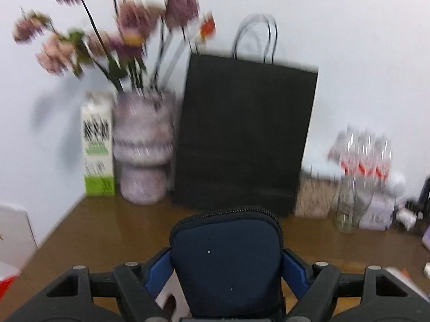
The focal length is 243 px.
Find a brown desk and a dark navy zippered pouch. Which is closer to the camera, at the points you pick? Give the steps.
Brown desk: pixel (100, 232), depth ≈ 40.1 cm
Dark navy zippered pouch: pixel (226, 261), depth ≈ 12.6 cm
Depths: 12.6 < 40.1
Closer to the camera: dark navy zippered pouch
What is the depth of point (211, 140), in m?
0.477
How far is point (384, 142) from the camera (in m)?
0.575
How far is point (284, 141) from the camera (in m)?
0.477
